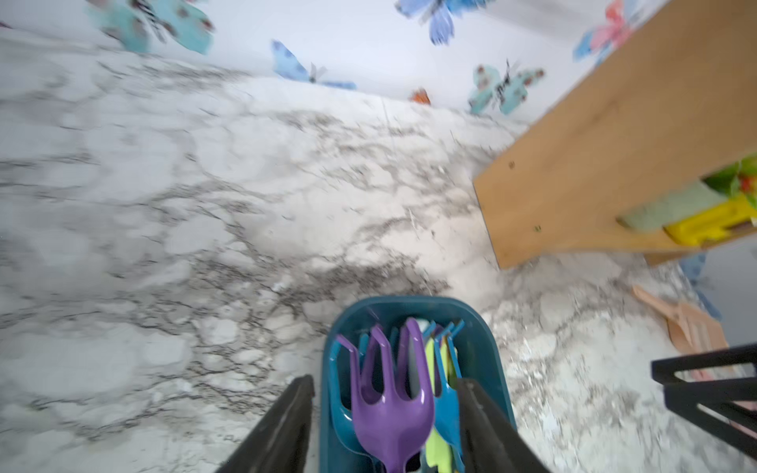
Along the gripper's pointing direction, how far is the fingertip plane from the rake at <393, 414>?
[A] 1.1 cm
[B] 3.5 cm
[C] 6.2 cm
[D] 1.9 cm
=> C
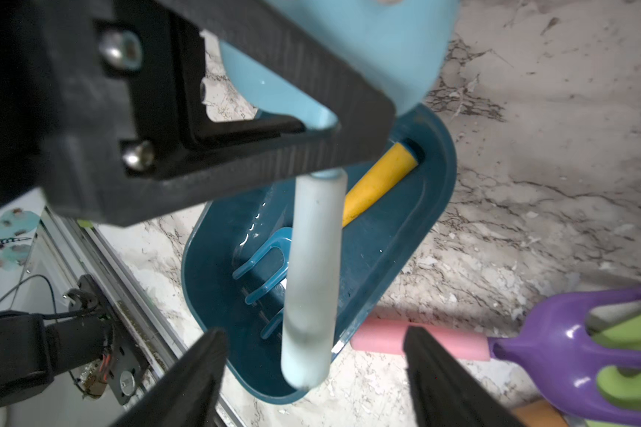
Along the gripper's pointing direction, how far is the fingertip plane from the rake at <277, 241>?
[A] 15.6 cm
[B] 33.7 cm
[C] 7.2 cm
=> A
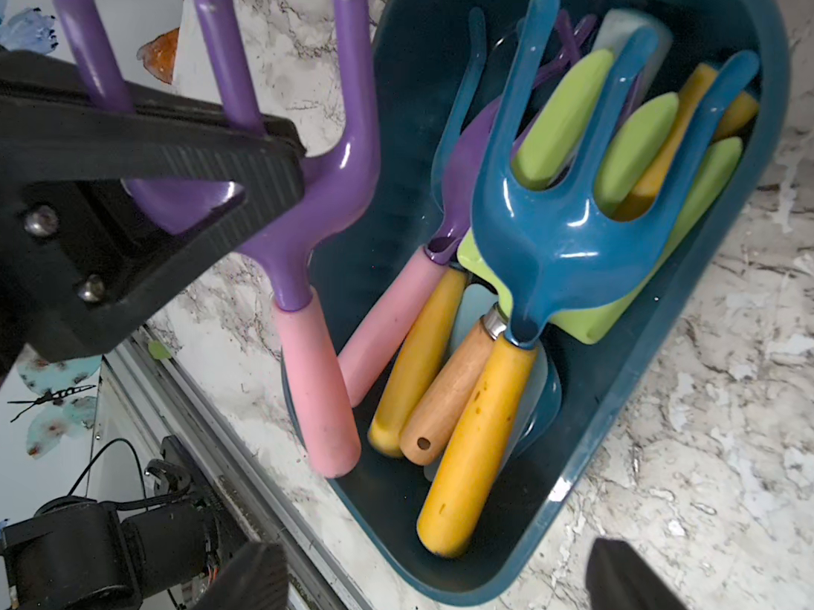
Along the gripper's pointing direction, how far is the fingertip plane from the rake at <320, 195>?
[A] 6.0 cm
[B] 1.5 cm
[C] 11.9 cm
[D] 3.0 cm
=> A
